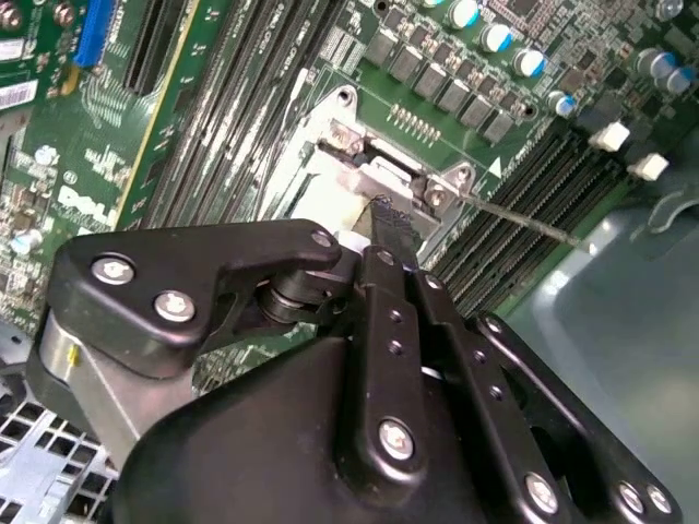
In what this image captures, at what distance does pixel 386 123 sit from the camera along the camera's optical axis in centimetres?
16.5

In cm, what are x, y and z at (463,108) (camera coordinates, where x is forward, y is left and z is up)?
(15.9, -4.3, 5.6)

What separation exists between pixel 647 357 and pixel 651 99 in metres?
0.094

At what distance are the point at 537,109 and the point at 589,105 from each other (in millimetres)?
18

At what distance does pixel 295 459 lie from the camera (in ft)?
0.197

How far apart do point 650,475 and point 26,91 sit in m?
0.193

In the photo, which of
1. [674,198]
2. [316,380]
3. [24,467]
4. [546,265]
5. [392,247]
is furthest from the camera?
[24,467]

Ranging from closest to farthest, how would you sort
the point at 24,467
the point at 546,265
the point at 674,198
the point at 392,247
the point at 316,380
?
the point at 316,380 < the point at 392,247 < the point at 674,198 < the point at 546,265 < the point at 24,467

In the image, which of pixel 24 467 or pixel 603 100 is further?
pixel 24 467

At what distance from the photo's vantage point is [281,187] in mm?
178

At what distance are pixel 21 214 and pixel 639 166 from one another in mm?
251

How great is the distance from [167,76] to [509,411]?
5.05 inches

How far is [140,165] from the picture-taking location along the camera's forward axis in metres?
0.145

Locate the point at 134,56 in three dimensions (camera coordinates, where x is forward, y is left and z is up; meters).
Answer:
(0.147, 0.073, 0.070)

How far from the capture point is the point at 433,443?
74mm

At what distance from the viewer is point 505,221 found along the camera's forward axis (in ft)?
0.598

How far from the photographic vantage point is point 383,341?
0.082 meters

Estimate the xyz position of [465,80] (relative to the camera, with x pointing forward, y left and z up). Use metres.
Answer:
(0.156, -0.043, 0.065)

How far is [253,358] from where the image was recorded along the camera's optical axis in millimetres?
230

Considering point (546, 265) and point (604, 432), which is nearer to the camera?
point (604, 432)

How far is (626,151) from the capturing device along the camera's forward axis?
0.497ft

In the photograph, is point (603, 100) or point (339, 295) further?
point (603, 100)

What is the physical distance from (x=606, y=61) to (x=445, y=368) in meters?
0.131
